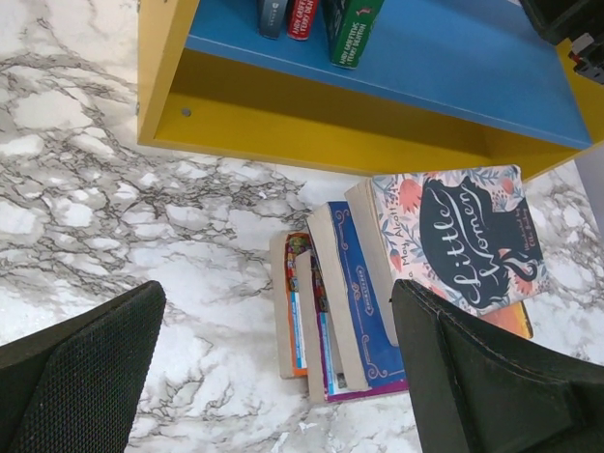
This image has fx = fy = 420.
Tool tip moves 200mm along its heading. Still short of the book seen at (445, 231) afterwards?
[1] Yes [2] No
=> 2
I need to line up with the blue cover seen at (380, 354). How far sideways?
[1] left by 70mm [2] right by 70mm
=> 2
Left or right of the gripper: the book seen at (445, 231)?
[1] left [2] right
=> 2
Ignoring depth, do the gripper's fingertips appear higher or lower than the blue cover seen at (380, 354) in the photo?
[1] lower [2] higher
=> 2
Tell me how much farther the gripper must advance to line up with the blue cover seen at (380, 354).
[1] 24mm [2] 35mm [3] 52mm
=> 3
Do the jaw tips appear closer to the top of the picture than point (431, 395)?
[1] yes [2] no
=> 1
